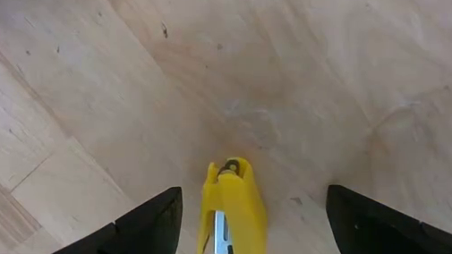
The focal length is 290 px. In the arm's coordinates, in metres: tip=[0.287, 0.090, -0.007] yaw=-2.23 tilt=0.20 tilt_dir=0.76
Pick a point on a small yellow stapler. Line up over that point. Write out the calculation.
Small yellow stapler: at (233, 215)
Spot straight below the gripper: (254, 196)
Gap right in the image ≈ -0.005 m
Gap up in the image ≈ 0.000 m
Image right, in the arm's axes = (cos(yaw), sin(yaw)) = (cos(-2.23), sin(-2.23)) = (-0.612, -0.790)
Image up, in the arm's axes = (-sin(yaw), cos(yaw)) = (0.790, -0.612)
Move = gap right * image right + gap up * image up = -0.005 * (-0.612, -0.790) + 0.000 * (0.790, -0.612) = (0.003, 0.004) m
Target = tip + move = (0.287, 0.090) + (0.003, 0.004) = (0.290, 0.094) m
Distance to move = sqrt(0.003^2 + 0.004^2) = 0.005 m
Lined up before moving (within 0.02 m)? 0.005 < 0.02, so yes
